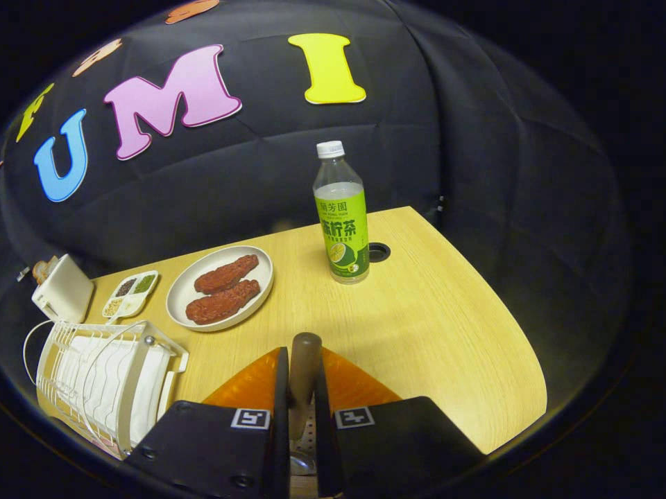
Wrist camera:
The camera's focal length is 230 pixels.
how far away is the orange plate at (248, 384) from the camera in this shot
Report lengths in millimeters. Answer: 85 millimeters
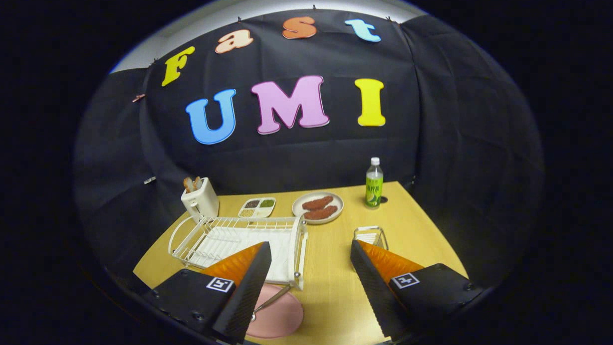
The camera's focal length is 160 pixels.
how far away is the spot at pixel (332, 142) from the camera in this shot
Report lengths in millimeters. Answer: 792 millimeters
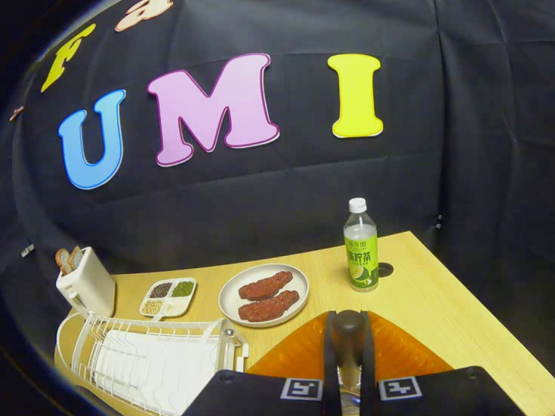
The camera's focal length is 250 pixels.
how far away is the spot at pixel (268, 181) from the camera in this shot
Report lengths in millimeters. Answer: 684 millimeters
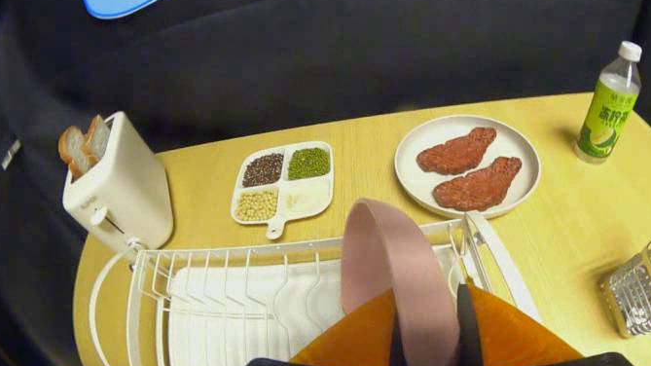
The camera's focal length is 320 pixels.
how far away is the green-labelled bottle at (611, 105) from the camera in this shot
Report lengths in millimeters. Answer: 269 millimeters
